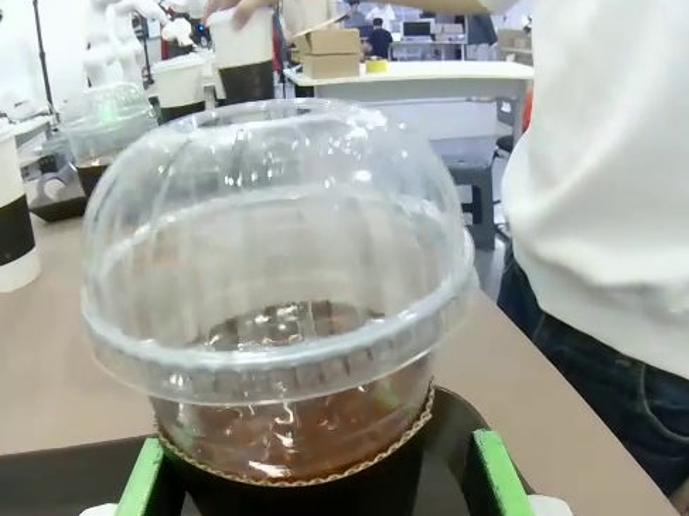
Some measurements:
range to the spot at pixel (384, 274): 9.6cm.
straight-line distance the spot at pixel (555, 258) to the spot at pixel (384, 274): 33.4cm.
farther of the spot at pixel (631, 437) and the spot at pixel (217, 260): The spot at pixel (631, 437).
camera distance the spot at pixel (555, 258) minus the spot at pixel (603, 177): 5.8cm.
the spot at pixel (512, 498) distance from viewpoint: 9.9cm.
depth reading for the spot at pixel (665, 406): 33.9cm.
